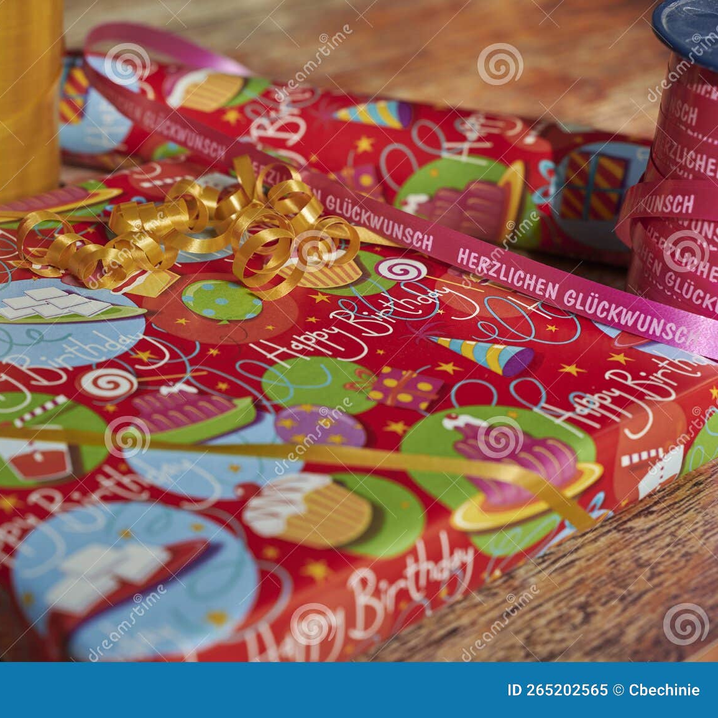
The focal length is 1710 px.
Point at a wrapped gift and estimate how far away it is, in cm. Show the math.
Position in the image: (387, 153)
Edge pixels: (64, 89), (621, 193)
Size in the image = √((621 - 64)² + (193 - 89)²) = 567 px
True size ≈ 21.5 cm
Distance from the camera = focal length · true size / size in the image = 1710 · 21.5 / 567 = 64.8 cm
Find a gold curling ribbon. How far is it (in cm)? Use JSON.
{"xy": [240, 449], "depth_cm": 47.5}
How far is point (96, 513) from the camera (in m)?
0.451
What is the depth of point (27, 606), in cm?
42.9
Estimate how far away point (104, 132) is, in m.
0.691
